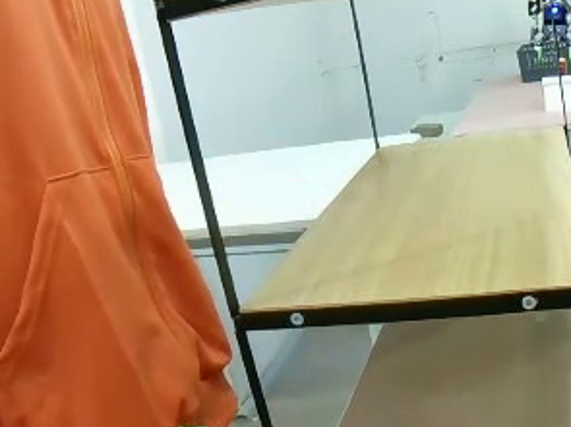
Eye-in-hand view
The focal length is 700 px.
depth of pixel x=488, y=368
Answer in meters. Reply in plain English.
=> Maybe 0.57 m.
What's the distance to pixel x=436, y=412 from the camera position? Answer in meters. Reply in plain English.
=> It's roughly 0.53 m from the lens.
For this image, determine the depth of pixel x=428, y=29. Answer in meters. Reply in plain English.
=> That's 3.46 m.
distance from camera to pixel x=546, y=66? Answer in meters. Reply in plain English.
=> It's roughly 2.32 m from the lens.
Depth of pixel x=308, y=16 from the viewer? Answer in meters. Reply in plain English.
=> That's 3.48 m.
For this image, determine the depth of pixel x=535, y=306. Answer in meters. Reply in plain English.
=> 0.34 m, roughly.
